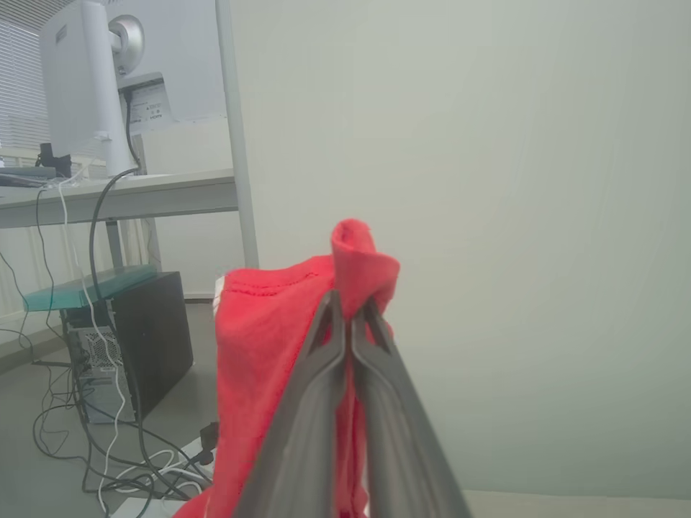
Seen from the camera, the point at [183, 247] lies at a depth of 284.7cm.
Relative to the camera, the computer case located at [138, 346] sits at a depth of 117.8cm.
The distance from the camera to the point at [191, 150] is 247.0cm.
